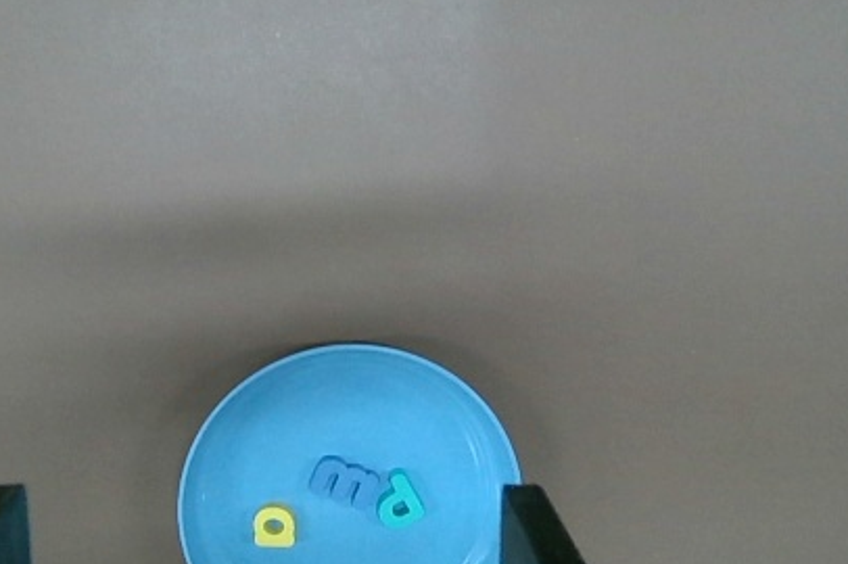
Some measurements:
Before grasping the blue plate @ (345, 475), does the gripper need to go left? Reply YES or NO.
NO

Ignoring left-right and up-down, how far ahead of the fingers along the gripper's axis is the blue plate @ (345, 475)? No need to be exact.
Approximately 12 in.

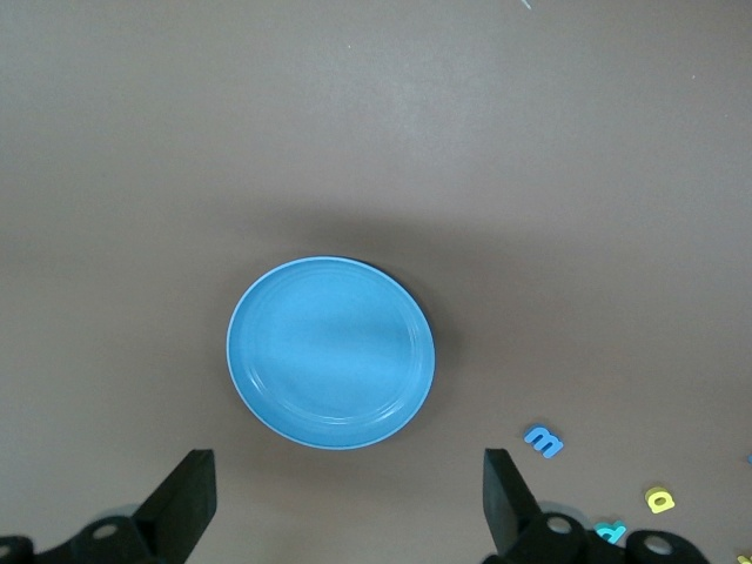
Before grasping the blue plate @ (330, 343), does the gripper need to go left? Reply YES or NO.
YES

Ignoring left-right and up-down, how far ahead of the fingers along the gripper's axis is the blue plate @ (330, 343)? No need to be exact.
Approximately 11 in.

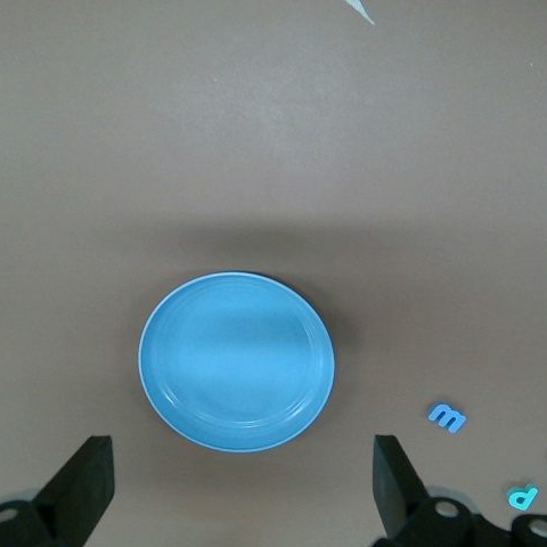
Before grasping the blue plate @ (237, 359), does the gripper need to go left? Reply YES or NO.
YES

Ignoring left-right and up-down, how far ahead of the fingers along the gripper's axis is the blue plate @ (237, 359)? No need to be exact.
Approximately 12 in.

